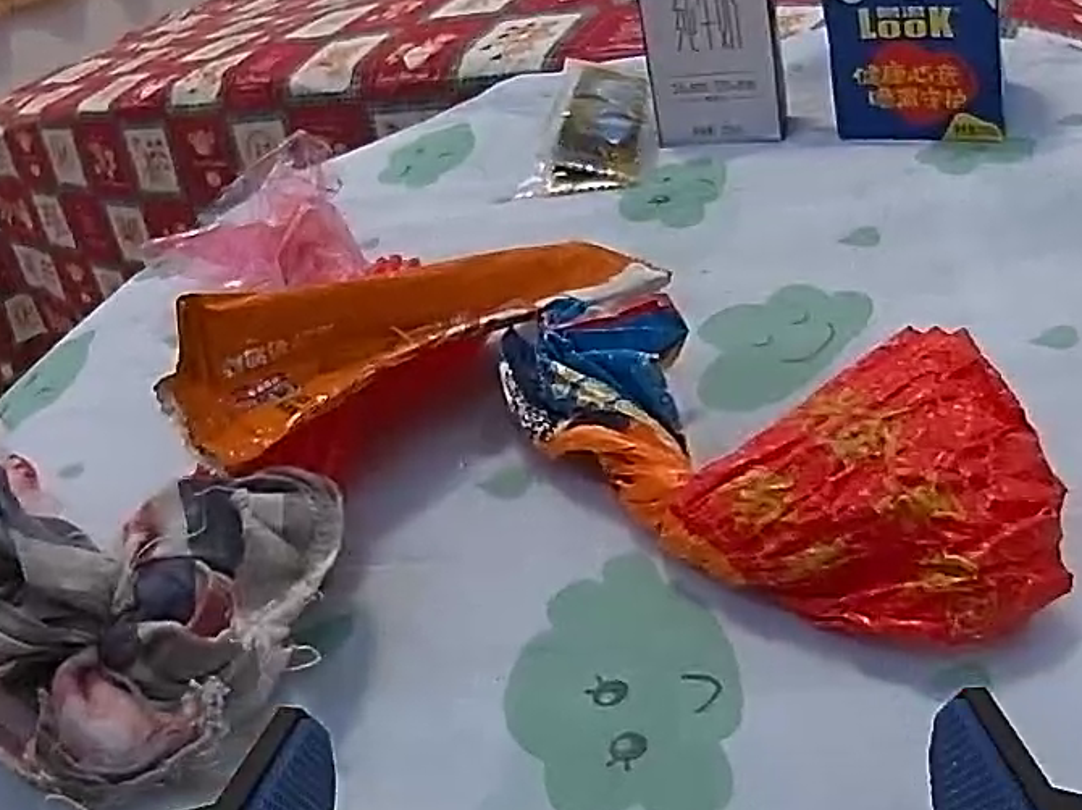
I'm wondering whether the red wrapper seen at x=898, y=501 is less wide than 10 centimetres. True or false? True.
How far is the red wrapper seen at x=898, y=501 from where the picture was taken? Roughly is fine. It's roughly 17 centimetres from the lens.
